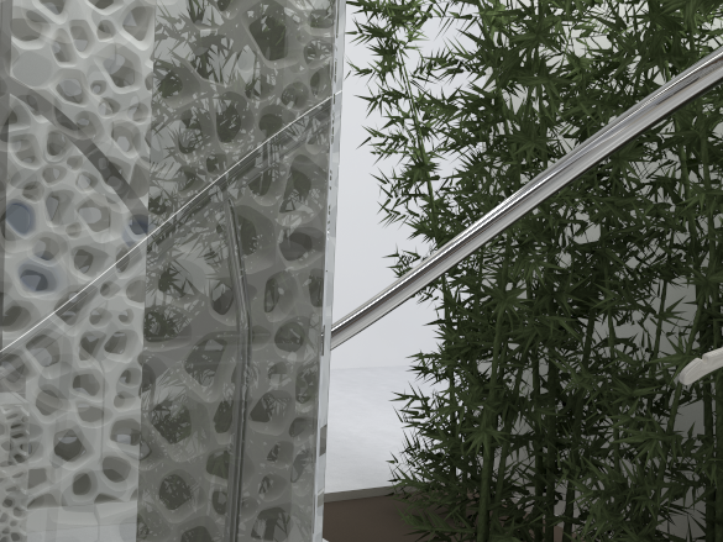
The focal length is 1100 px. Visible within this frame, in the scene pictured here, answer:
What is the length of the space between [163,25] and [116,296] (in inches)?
15.0

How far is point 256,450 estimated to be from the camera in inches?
64.4

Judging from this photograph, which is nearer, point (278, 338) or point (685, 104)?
point (278, 338)

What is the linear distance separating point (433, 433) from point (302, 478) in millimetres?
2934

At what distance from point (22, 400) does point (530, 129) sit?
109 inches

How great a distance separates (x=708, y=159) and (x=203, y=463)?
273cm

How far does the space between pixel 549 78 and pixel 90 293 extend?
2.67 meters

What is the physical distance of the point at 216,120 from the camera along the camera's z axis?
1556mm

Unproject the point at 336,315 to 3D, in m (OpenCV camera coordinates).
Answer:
(-0.22, 0.39, 9.75)

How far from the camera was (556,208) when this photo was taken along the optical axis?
435cm

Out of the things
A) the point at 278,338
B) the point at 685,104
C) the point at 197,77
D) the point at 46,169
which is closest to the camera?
the point at 46,169

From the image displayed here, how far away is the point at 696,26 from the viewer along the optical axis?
4.20m

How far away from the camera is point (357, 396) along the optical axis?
852 cm

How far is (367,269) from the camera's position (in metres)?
9.87

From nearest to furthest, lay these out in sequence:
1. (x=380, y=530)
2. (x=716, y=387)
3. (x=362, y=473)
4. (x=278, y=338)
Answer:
(x=278, y=338) < (x=716, y=387) < (x=380, y=530) < (x=362, y=473)

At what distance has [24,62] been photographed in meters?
1.41

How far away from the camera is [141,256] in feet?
4.97

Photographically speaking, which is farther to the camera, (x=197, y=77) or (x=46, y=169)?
(x=197, y=77)

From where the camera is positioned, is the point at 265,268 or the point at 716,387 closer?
the point at 265,268

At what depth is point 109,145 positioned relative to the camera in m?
1.48

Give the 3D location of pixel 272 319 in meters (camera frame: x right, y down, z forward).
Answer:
(-0.13, 0.07, 1.63)

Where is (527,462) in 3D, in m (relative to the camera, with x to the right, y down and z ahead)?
(0.87, 1.01, 5.81)

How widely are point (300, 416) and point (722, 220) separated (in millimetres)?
2607
